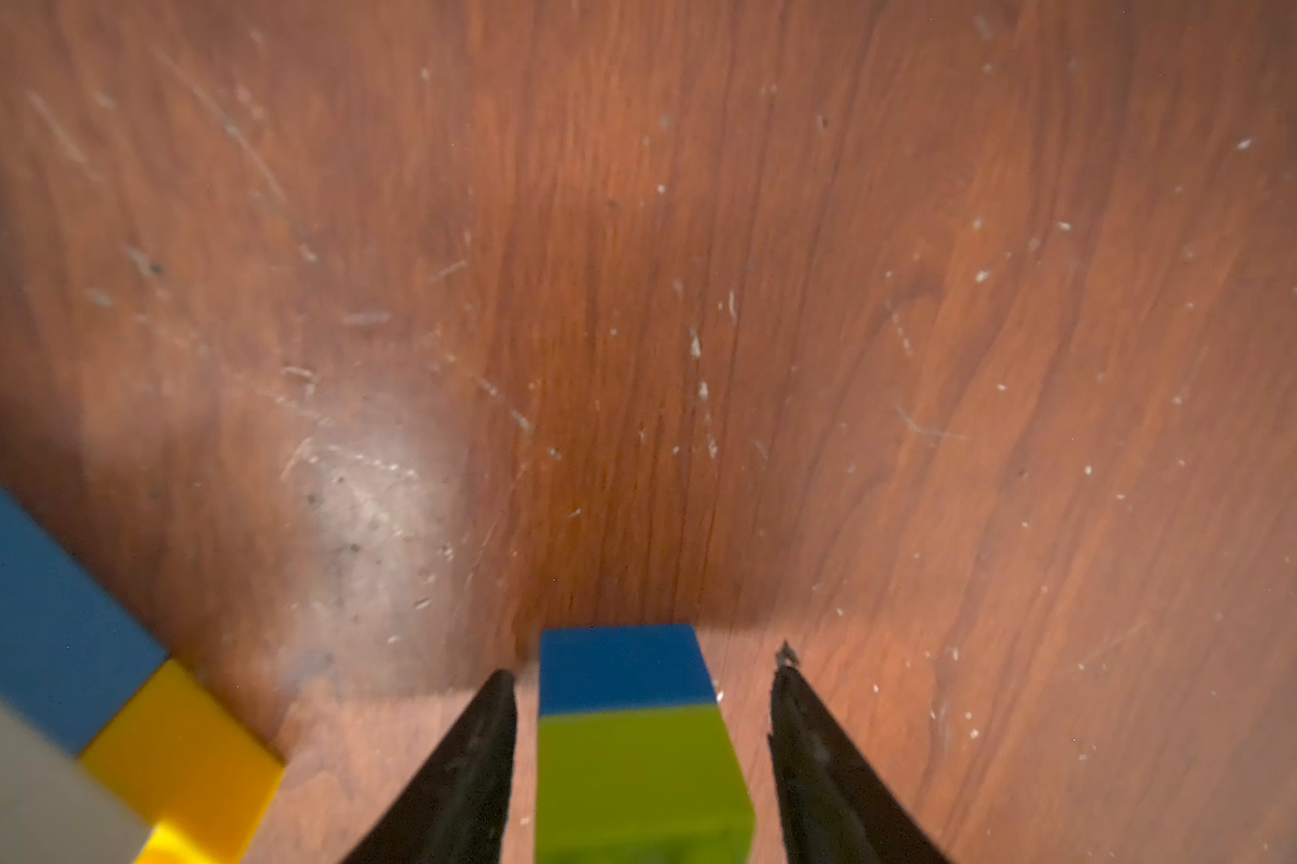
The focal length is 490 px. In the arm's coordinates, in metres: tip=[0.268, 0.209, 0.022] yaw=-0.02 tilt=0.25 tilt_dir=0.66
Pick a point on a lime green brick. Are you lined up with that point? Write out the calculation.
Lime green brick: at (640, 781)
Spot straight below the gripper: (649, 660)
Gap right in the picture ≈ -0.007 m
Gap up in the picture ≈ 0.010 m (measured in the arm's xy plane; from this camera angle, the point appears below the landing spot)
Picture right, in the arm's axes = (cos(yaw), sin(yaw)) = (cos(-0.02), sin(-0.02)) = (1.000, -0.020)
Picture up, in the arm's axes = (-sin(yaw), cos(yaw)) = (0.020, 1.000)
Move = gap right × picture right + gap up × picture up = -0.007 × (1.000, -0.020) + 0.010 × (0.020, 1.000) = (-0.007, 0.010) m
New position = tip + move = (0.268, 0.209) + (-0.007, 0.010) = (0.261, 0.219) m
Distance to move = √((-0.007)² + 0.010²) = 0.012 m
Lined up (within 0.02 m)? 0.012 < 0.02, so yes
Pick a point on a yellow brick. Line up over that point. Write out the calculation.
Yellow brick: at (173, 757)
Spot straight below the gripper: (649, 660)
Gap right in the picture ≈ -0.081 m
Gap up in the picture ≈ 0.003 m
Picture right, in the arm's axes = (cos(yaw), sin(yaw)) = (cos(-0.02), sin(-0.02)) = (1.000, -0.020)
Picture up, in the arm's axes = (-sin(yaw), cos(yaw)) = (0.020, 1.000)
Move = gap right × picture right + gap up × picture up = -0.081 × (1.000, -0.020) + 0.003 × (0.020, 1.000) = (-0.081, 0.005) m
New position = tip + move = (0.268, 0.209) + (-0.081, 0.005) = (0.187, 0.214) m
Distance to move = √((-0.081)² + 0.005²) = 0.081 m
Lined up before moving (within 0.02 m)? 0.081 ≥ 0.02, so no
